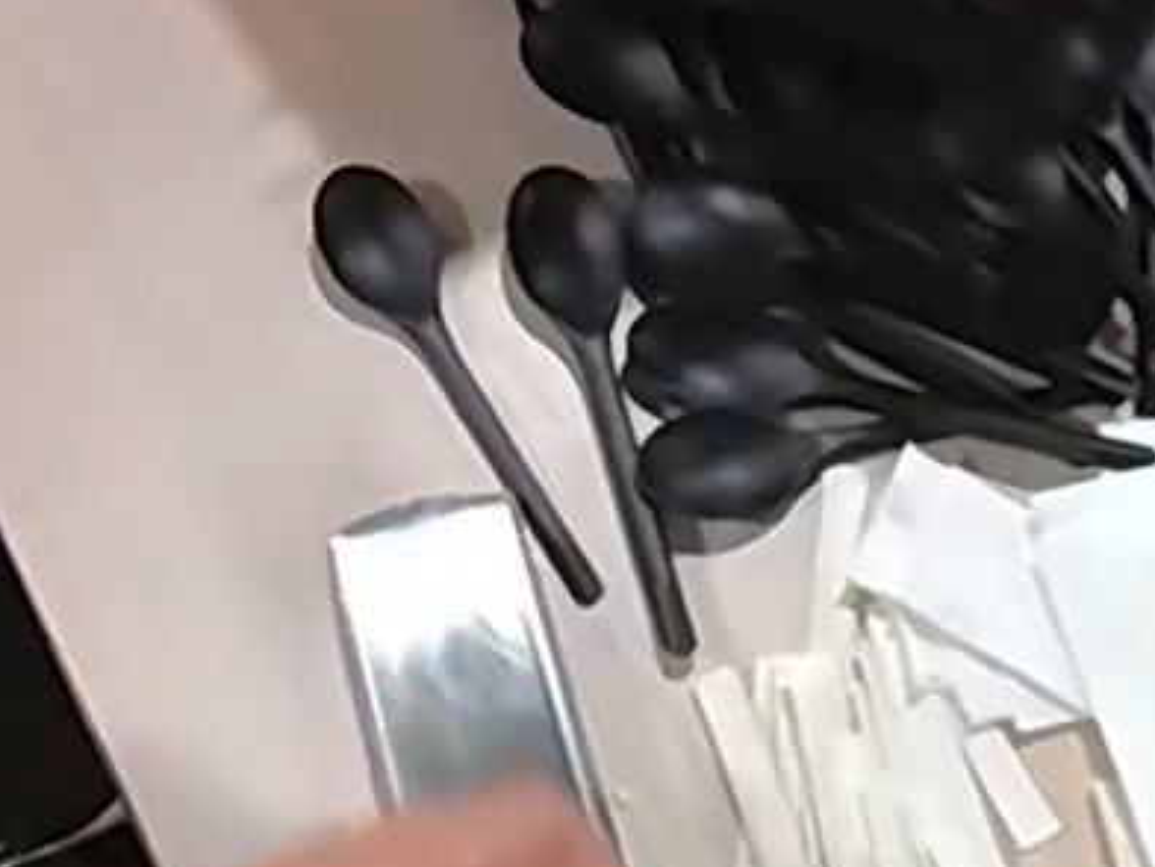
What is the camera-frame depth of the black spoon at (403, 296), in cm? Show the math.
Opposite edges: (309, 216), (604, 587)
True size across the view: about 13.4 cm
Apparent size = sqrt((604 - 309)^2 + (587 - 216)^2) = 474 px
Focal length: about 1690 px
Distance from the camera = focal length * true size / apparent size = 1690 * 13.4 / 474 = 47.8 cm
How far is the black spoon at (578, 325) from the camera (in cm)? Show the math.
Opposite edges: (584, 173), (674, 676)
True size across the view: about 14.3 cm
Apparent size = sqrt((674 - 584)^2 + (676 - 173)^2) = 511 px
Distance from the camera = focal length * true size / apparent size = 1690 * 14.3 / 511 = 47.3 cm
